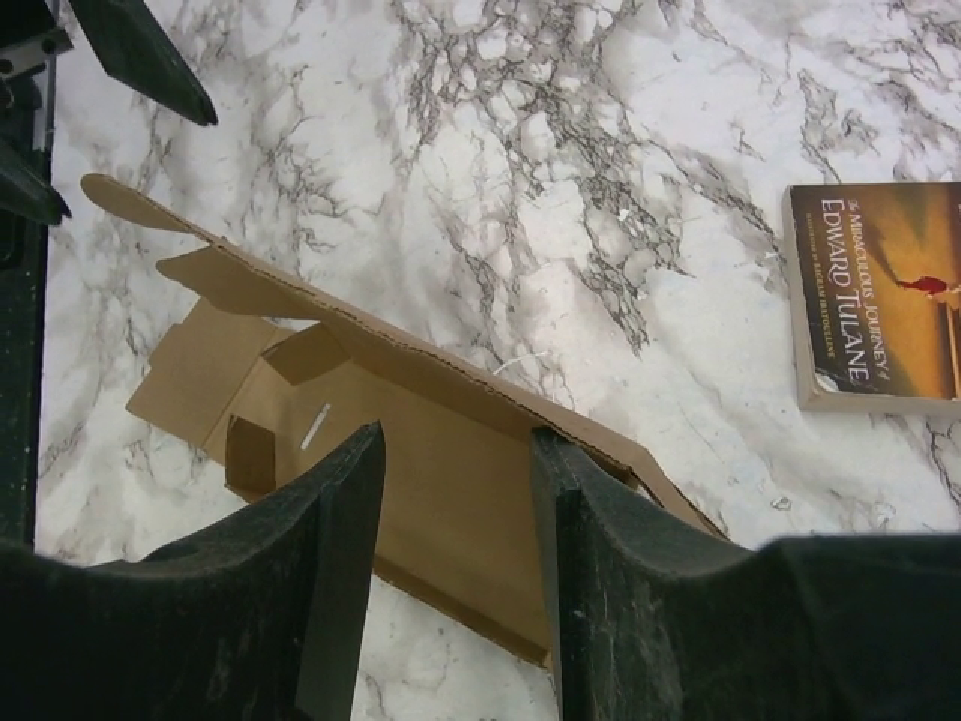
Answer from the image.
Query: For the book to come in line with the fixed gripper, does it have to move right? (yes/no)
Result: no
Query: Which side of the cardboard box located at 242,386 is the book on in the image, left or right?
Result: right
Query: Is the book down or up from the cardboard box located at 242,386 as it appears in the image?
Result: up
